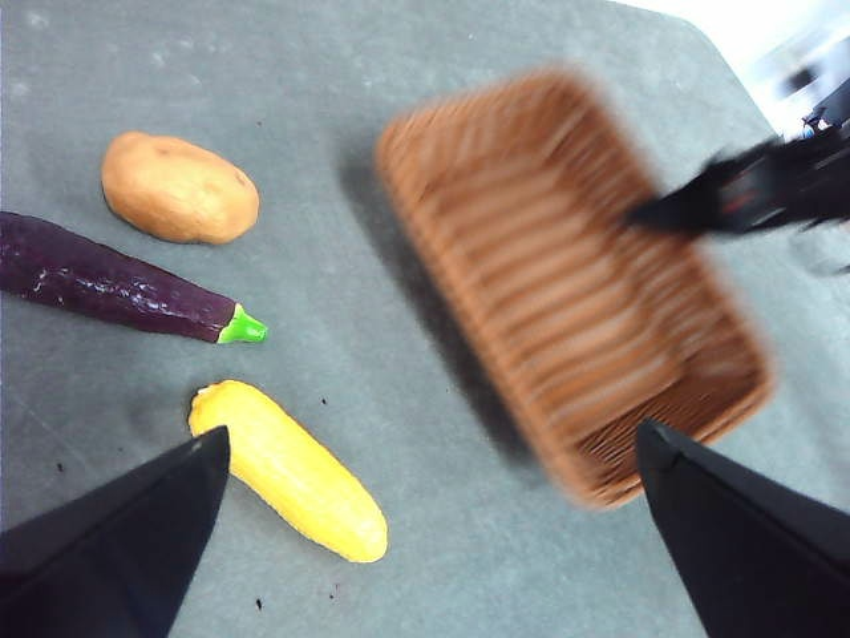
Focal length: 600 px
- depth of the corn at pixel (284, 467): 32.1 centimeters
